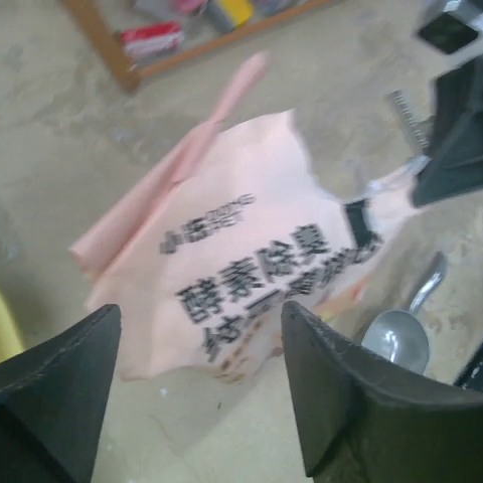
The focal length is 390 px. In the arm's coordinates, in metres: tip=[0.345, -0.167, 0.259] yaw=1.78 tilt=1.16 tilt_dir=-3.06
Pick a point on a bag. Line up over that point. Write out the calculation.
Bag: pixel (230, 231)
Spot straight below the gripper: (168, 328)
Gap right in the picture ≈ 0.033 m
Gap up in the picture ≈ 0.055 m
Picture right, in the arm's axes = (cos(yaw), sin(yaw)) = (cos(1.78), sin(1.78)) = (-0.208, 0.978)
Picture up, in the arm's axes = (-sin(yaw), cos(yaw)) = (-0.978, -0.208)
Move = gap right × picture right + gap up × picture up = 0.033 × (-0.208, 0.978) + 0.055 × (-0.978, -0.208) = (-0.061, 0.021) m
New position = tip + move = (0.345, -0.167) + (-0.061, 0.021) = (0.284, -0.146) m
Distance to move = √((-0.061)² + 0.021²) = 0.065 m
Lined up to begin with (within 0.02 m)? 0.065 ≥ 0.02, so no
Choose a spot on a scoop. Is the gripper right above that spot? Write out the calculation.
Scoop: pixel (395, 336)
Spot straight below the gripper: (168, 328)
Gap right in the picture ≈ 0.291 m
Gap up in the picture ≈ 0.015 m (measured in the arm's xy plane; from this camera angle, the point appears below the landing spot)
Picture right, in the arm's axes = (cos(yaw), sin(yaw)) = (cos(1.78), sin(1.78)) = (-0.208, 0.978)
Picture up, in the arm's axes = (-sin(yaw), cos(yaw)) = (-0.978, -0.208)
Move = gap right × picture right + gap up × picture up = 0.291 × (-0.208, 0.978) + 0.015 × (-0.978, -0.208) = (-0.075, 0.281) m
New position = tip + move = (0.345, -0.167) + (-0.075, 0.281) = (0.270, 0.114) m
Distance to move = √((-0.075)² + 0.281²) = 0.291 m
Lined up (within 0.02 m)? 0.291 ≥ 0.02, so no
